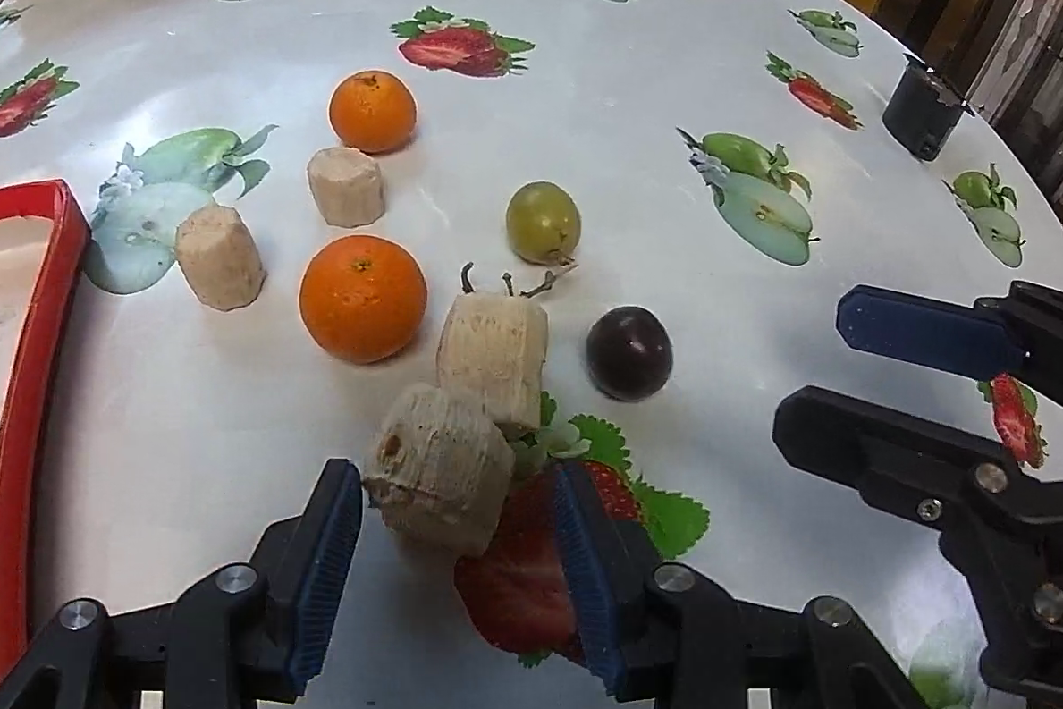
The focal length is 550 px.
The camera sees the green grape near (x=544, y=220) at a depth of 17.5 centimetres.
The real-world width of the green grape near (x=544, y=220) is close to 2.5 centimetres.
